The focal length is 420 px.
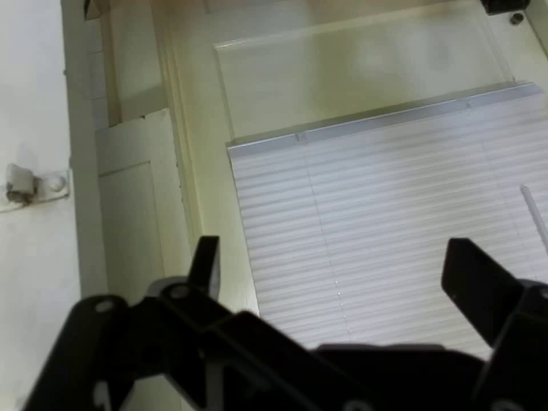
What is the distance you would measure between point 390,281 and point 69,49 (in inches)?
26.51

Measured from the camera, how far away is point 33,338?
0.470 ft

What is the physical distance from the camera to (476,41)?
0.942m

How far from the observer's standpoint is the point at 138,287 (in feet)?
1.783

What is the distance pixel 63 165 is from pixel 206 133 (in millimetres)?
693

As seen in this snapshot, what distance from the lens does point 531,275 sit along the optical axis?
0.772m

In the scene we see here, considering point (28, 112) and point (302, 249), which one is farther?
point (302, 249)

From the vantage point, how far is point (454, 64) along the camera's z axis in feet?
3.019

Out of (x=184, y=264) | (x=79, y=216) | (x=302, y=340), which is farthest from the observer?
(x=302, y=340)

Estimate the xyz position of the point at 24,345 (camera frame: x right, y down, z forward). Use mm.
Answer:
(-88, 49, 143)

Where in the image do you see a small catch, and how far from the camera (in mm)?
(21, 182), 154 mm

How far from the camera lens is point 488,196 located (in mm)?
818

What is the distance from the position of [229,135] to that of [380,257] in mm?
374

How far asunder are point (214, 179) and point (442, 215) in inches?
17.08

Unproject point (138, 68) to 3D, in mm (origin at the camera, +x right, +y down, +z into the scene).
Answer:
(-256, -261, 782)

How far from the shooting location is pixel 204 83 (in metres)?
0.882

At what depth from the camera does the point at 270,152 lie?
82.9 cm

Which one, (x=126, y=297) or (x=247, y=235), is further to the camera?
(x=247, y=235)
